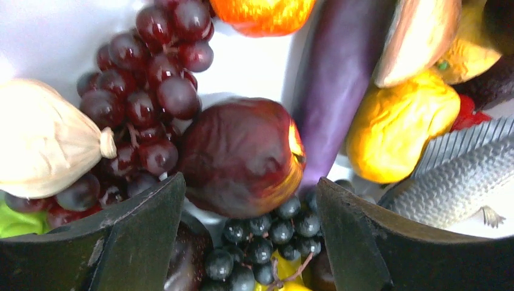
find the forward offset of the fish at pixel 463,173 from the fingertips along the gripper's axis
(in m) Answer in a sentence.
In the gripper's forward direction, the gap from the tips to the fish at pixel 463,173 measures 0.017 meters.
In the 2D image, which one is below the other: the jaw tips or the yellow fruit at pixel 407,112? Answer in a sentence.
The jaw tips appear below the yellow fruit at pixel 407,112 in the 2D image.
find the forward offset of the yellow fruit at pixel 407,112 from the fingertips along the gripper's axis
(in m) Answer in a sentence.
In the gripper's forward direction, the gap from the tips to the yellow fruit at pixel 407,112 measures 0.048 meters.
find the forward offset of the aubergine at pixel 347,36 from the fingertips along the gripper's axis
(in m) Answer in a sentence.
In the gripper's forward direction, the gap from the tips to the aubergine at pixel 347,36 measures 0.075 meters.
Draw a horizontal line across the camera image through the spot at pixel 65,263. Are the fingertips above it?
Yes.
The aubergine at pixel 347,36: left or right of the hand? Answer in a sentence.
With respect to the fingers, the aubergine at pixel 347,36 is located on the right.
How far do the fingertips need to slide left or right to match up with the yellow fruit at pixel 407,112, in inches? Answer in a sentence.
Taken left-right from the claw, the yellow fruit at pixel 407,112 is located 4.1 inches to the right.
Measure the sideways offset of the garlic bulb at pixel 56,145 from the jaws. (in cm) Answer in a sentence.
Lining my fingers up with the garlic bulb at pixel 56,145 takes a sideways move of 8.1 centimeters to the left.
